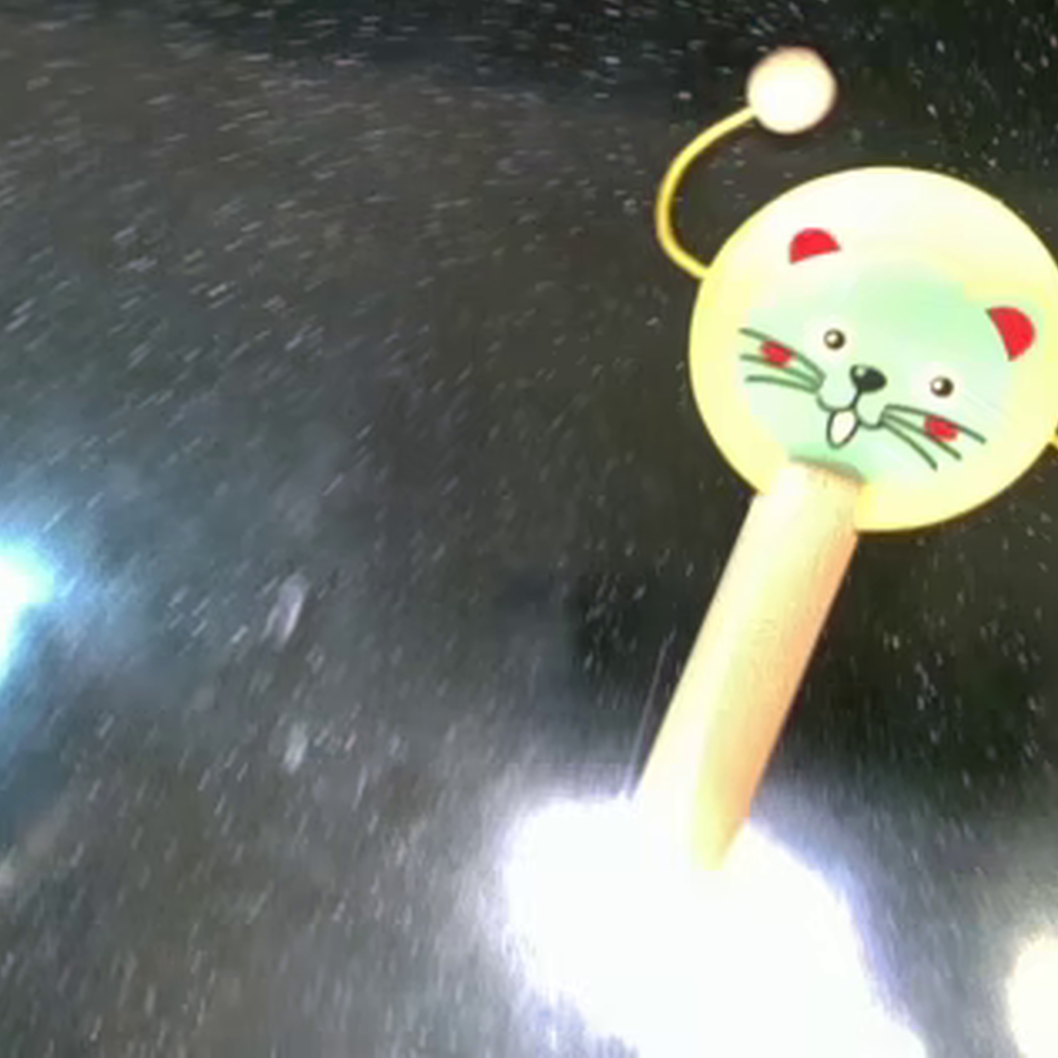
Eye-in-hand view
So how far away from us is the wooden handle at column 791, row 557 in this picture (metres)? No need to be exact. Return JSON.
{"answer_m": 0.15}

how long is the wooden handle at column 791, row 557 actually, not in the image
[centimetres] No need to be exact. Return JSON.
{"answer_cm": 5}

